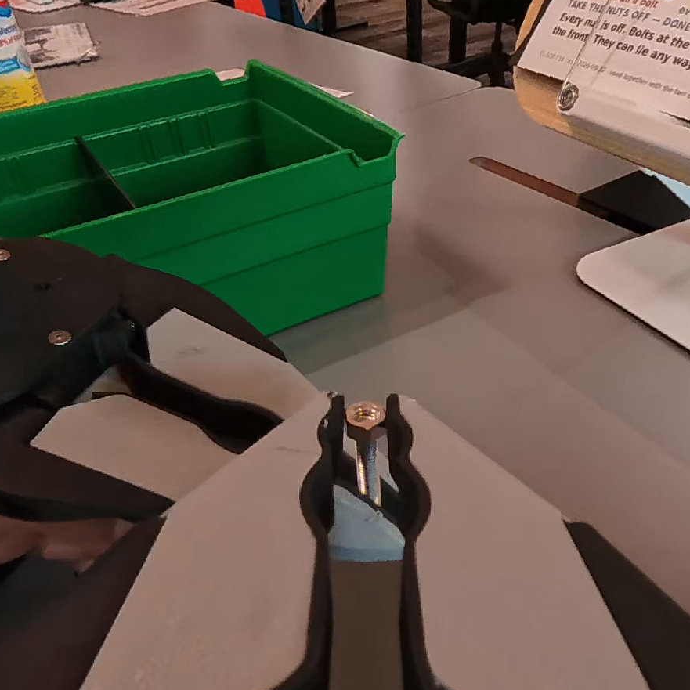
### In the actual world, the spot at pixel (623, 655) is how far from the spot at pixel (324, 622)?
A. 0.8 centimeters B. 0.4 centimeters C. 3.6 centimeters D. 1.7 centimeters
C.

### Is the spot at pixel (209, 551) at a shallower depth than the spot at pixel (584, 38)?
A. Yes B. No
A.

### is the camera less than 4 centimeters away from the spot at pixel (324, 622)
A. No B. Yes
A.

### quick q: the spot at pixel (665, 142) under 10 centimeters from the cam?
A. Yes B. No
B.

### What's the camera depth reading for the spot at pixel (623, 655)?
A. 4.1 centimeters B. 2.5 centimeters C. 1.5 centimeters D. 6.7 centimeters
D.

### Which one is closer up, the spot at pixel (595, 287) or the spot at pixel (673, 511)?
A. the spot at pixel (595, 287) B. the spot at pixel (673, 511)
B.

